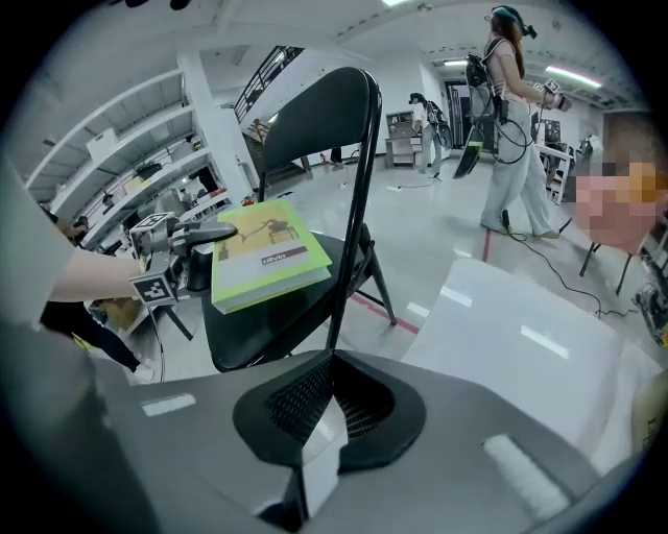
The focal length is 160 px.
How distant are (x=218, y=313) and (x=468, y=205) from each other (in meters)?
1.986

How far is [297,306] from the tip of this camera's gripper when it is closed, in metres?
0.176

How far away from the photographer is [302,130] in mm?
283

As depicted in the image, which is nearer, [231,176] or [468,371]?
[468,371]

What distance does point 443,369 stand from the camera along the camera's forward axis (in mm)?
124

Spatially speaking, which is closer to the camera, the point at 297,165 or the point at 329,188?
the point at 329,188

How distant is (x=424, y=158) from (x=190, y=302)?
172.24 inches

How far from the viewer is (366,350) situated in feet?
1.825

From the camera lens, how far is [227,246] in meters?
0.223

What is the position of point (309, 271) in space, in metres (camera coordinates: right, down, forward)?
(-0.033, 0.000, 0.203)

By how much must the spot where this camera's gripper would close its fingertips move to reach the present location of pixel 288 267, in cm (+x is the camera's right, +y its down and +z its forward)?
(-5.3, -5.8, 9.6)

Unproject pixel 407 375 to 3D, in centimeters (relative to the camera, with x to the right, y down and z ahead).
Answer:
(3.6, 5.1, 6.5)

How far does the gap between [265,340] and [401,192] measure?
2.173 metres

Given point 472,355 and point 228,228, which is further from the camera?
point 228,228

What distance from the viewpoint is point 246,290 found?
0.583 ft

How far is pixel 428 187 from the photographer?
5.911ft

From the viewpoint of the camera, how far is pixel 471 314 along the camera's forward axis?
154 millimetres

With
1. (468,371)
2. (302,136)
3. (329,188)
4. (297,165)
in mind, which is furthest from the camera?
(297,165)

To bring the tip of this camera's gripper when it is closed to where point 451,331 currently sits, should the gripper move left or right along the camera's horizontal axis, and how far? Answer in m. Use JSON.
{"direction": "right", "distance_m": 0.140}

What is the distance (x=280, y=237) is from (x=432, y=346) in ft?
0.833

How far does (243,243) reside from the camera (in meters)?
0.229

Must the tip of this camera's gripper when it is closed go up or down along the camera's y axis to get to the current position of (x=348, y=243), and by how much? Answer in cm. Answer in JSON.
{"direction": "up", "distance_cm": 9.5}

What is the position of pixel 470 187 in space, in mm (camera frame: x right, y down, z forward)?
(1836, -1144, 1589)

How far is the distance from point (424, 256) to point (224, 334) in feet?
3.304

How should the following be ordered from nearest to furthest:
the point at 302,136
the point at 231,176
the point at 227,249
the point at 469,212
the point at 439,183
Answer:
the point at 227,249 < the point at 302,136 < the point at 469,212 < the point at 231,176 < the point at 439,183

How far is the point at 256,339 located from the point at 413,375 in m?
0.248

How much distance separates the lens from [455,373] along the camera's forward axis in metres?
0.117
